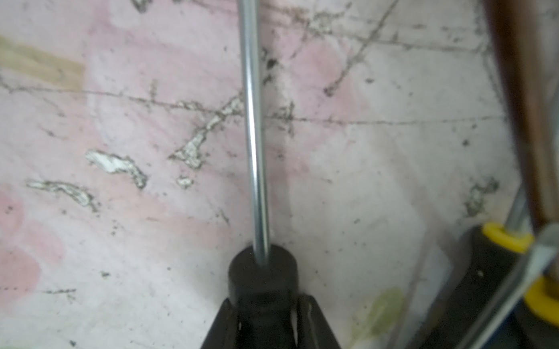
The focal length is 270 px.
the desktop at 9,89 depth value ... 6.7 cm.
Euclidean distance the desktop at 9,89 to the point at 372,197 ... 10.8 cm.
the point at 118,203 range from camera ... 8.2 cm.
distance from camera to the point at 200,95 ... 7.2 cm.
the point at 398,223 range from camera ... 9.3 cm.
